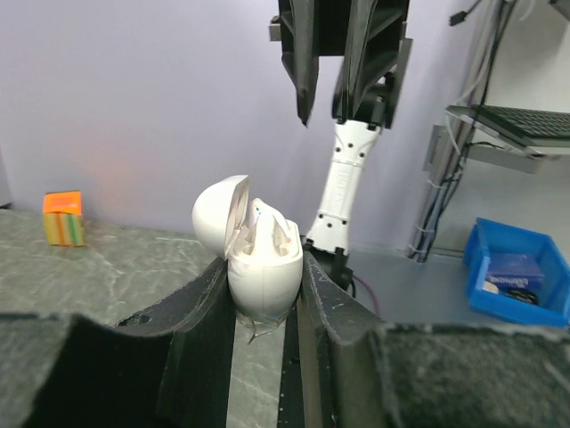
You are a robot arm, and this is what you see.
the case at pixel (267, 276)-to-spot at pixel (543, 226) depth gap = 708 mm
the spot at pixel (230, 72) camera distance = 706 mm
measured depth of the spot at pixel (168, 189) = 827 mm
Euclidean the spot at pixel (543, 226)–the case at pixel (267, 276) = 938 mm
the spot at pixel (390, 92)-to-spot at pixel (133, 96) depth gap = 252 mm
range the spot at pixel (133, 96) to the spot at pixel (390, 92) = 540 mm
